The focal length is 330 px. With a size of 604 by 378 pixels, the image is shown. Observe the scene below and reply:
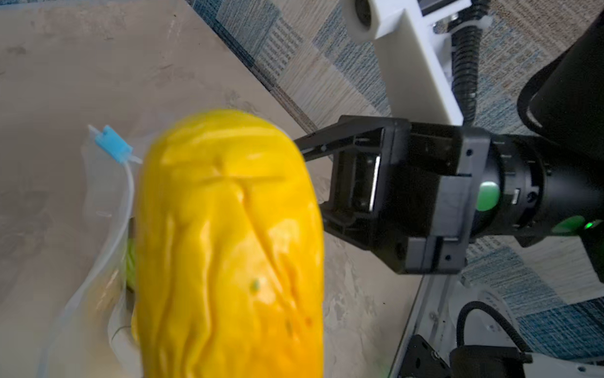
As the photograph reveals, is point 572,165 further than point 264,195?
Yes

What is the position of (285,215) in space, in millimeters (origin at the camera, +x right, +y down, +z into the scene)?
(-4, 5, 64)

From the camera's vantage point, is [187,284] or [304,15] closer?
[187,284]

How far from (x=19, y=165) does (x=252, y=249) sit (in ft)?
1.28

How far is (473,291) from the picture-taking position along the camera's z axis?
643 mm

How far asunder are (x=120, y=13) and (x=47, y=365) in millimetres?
524

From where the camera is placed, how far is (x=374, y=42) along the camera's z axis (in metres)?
0.19

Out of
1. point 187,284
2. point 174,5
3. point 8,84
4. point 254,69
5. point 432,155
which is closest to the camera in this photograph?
point 187,284

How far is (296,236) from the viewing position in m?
0.07

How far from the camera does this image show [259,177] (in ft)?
0.21

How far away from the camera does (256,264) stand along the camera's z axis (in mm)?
60

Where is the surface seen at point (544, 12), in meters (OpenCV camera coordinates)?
(0.300, -0.210, 0.497)

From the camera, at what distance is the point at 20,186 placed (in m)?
0.30

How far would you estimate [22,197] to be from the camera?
295 millimetres

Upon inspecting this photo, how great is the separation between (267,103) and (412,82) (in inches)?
18.82

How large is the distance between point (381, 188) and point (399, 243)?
2.9 cm

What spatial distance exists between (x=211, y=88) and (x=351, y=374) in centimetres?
46.4

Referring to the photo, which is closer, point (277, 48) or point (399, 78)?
point (399, 78)

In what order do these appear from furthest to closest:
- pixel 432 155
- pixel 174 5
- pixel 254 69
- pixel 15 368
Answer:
1. pixel 254 69
2. pixel 174 5
3. pixel 15 368
4. pixel 432 155

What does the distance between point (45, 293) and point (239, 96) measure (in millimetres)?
435

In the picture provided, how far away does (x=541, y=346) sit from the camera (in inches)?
27.98

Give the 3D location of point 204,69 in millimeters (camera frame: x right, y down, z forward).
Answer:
(-182, -205, 581)

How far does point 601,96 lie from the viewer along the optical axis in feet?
0.59
